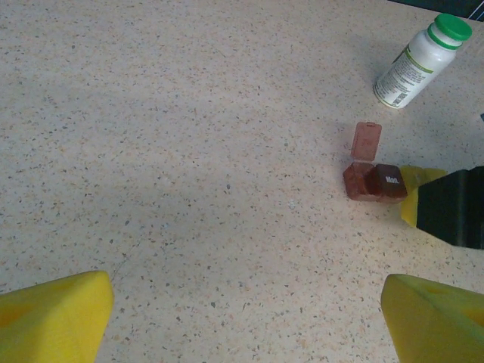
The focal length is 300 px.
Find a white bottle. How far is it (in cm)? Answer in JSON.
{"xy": [429, 52], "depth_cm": 31.8}
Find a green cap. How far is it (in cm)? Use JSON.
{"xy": [449, 24], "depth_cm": 30.5}
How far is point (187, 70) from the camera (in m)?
0.341
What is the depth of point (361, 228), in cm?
29.2
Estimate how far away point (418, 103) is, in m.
0.407
